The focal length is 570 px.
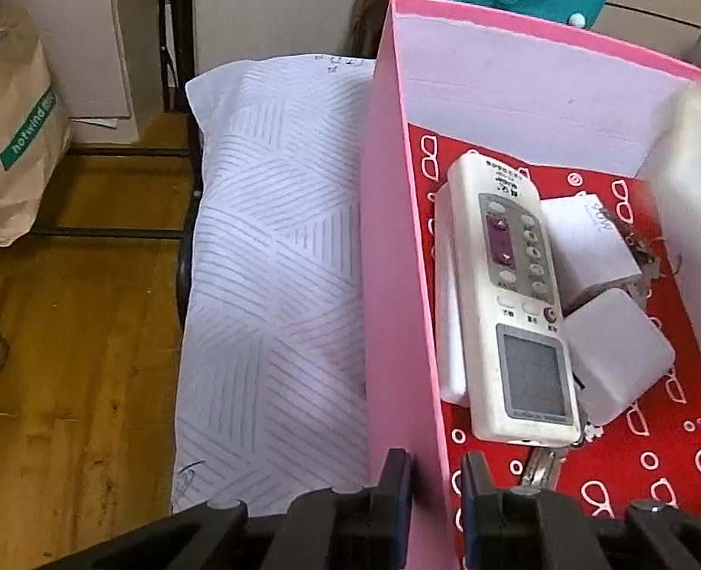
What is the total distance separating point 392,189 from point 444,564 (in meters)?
0.139

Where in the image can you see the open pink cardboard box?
[398,319]

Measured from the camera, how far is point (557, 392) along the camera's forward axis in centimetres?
22.7

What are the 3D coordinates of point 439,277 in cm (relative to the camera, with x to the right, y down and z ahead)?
(4.0, -0.4, 25.8)

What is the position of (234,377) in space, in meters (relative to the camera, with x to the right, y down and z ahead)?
(-0.055, 0.042, 0.261)

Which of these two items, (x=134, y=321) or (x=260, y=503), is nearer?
(x=260, y=503)

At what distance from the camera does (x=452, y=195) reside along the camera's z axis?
26.6 cm

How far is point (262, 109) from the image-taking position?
0.371 meters

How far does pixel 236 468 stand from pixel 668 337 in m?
0.246

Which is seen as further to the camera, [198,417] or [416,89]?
[416,89]

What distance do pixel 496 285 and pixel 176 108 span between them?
49.72 inches

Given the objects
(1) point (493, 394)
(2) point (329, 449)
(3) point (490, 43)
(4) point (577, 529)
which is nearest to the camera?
(4) point (577, 529)

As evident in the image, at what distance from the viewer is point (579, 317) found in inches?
9.97

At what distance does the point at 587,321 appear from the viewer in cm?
25.2

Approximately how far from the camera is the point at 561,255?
27.9cm

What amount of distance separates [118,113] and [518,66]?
1.099 m

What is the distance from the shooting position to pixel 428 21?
0.926 feet

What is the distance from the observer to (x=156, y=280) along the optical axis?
3.519 ft
